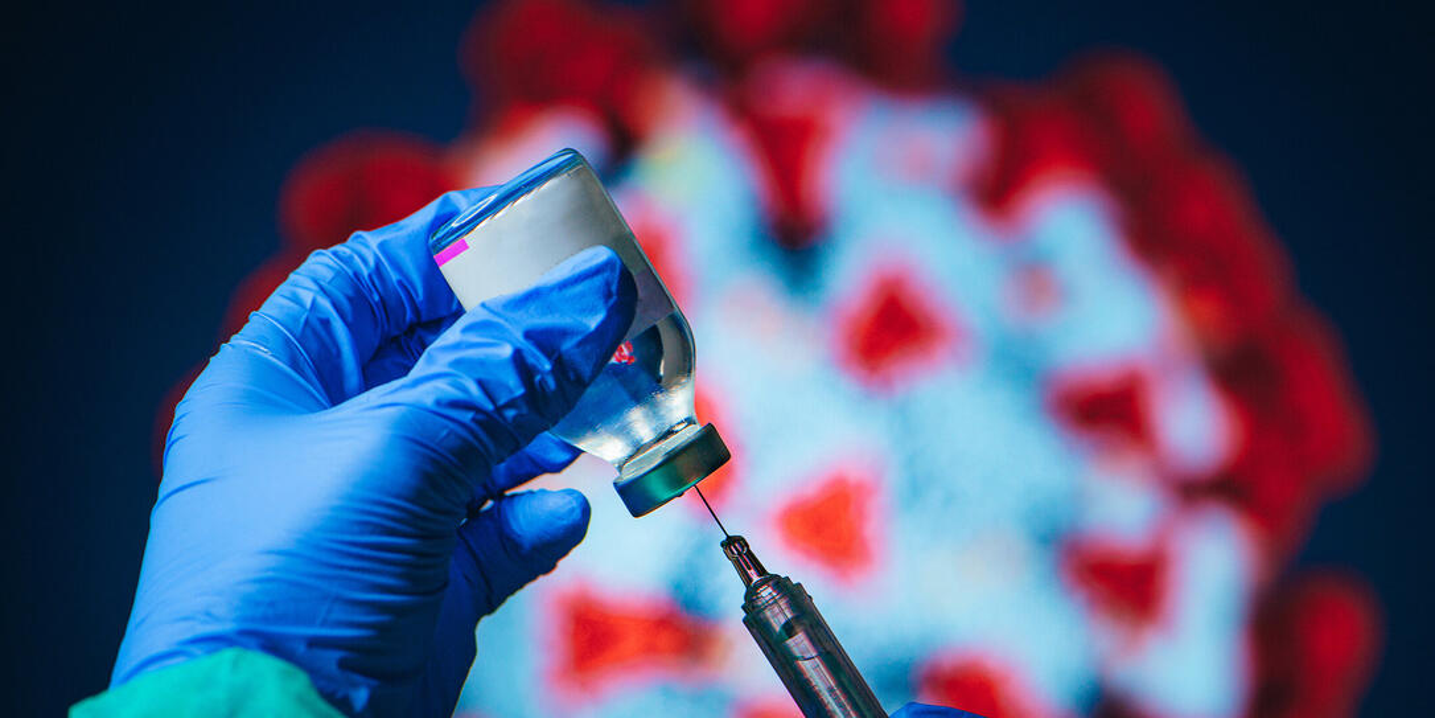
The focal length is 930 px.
Query: From the image, estimate how long the vial cap really is.
Result: 2.0cm.
